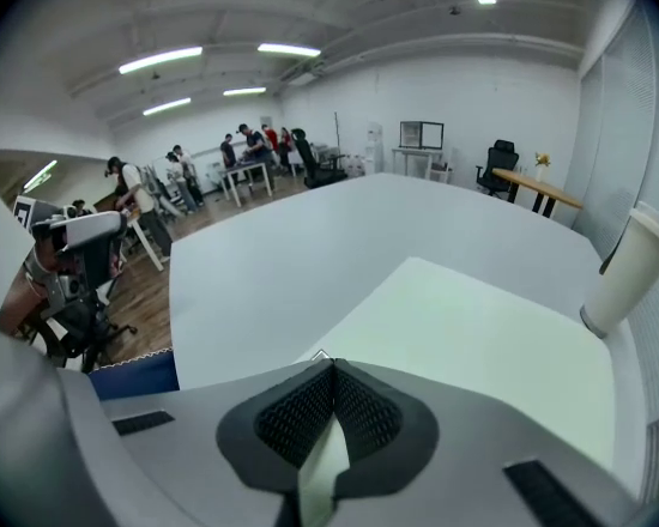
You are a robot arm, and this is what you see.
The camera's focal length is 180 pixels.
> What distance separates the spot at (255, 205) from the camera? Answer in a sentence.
The camera is 3.41 m from the spot at (255, 205).
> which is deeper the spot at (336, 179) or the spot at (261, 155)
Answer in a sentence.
My answer is the spot at (261, 155).
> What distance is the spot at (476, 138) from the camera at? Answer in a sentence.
The depth is 2.29 m.
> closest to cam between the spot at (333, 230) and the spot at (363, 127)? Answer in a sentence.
That's the spot at (333, 230).
